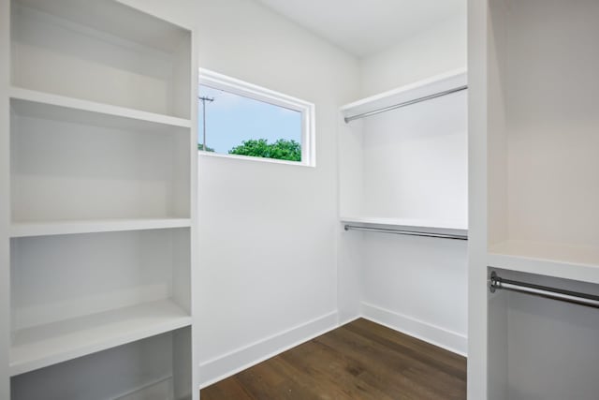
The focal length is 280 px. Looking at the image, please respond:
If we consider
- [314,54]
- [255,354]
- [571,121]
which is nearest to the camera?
[571,121]

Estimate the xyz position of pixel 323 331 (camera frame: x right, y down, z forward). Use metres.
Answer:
(0.21, 1.13, 2.39)

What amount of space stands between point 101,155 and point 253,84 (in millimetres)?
1079

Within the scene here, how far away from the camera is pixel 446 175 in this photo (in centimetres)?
220

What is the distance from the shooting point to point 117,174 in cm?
137

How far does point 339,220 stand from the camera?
256 cm

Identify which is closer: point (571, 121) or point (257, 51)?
point (571, 121)

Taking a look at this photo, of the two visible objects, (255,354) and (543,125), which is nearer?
(543,125)

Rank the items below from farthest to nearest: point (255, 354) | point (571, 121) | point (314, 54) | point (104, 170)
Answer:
point (314, 54)
point (255, 354)
point (104, 170)
point (571, 121)

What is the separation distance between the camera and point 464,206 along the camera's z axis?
6.84 feet

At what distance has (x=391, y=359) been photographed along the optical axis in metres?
2.01

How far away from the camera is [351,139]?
8.71 ft

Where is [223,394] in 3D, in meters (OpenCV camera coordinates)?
(-0.46, 1.16, 1.66)

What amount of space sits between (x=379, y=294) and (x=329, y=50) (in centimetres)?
231

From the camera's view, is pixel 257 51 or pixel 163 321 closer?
pixel 163 321

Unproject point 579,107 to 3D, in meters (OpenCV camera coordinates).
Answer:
(1.11, -0.37, 1.10)

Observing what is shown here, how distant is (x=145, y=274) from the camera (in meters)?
1.44

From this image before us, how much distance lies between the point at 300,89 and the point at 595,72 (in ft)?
5.56

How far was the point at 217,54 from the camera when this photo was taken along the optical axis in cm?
177

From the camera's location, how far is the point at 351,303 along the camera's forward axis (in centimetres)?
266

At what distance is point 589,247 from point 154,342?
2029 mm

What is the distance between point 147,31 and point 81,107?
51 cm

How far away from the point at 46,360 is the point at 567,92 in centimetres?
222
